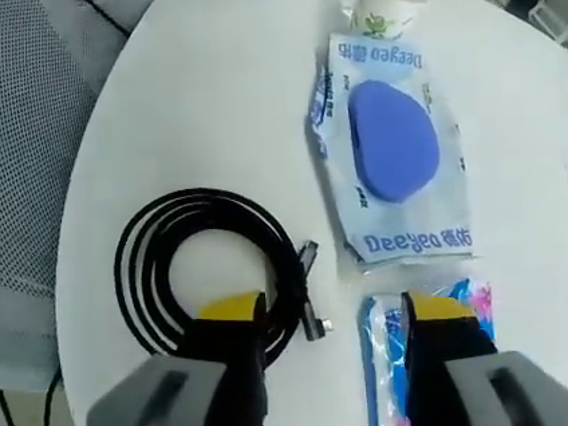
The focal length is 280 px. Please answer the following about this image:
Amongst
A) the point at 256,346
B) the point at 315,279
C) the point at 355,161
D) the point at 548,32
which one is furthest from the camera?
the point at 548,32

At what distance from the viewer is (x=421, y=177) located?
199 millimetres

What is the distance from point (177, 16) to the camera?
253 millimetres

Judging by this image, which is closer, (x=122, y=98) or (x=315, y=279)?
(x=315, y=279)

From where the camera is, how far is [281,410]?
0.490 ft

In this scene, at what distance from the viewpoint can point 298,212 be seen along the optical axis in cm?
19.4

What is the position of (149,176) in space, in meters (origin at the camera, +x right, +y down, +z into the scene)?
(-0.100, -0.023, 0.191)

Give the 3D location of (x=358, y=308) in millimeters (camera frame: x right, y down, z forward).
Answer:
(47, 65, 176)

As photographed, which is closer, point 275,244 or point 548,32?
point 275,244

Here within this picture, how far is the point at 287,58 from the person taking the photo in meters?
0.243

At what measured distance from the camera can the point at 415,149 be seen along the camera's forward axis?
20.5cm

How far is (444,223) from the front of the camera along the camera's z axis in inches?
7.45

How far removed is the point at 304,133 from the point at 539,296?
27.6 centimetres

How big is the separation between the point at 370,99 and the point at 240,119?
0.110 metres

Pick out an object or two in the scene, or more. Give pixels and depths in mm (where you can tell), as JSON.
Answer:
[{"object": "cable", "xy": [216, 267]}, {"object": "small blue packet", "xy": [383, 371], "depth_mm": 161}, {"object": "cup", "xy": [386, 7], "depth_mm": 193}, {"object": "table", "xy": [209, 87], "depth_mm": 222}, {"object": "wipes pack", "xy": [390, 145], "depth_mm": 205}]

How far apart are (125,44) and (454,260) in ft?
1.223

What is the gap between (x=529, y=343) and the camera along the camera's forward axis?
0.169 m

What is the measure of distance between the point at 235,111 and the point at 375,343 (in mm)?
200
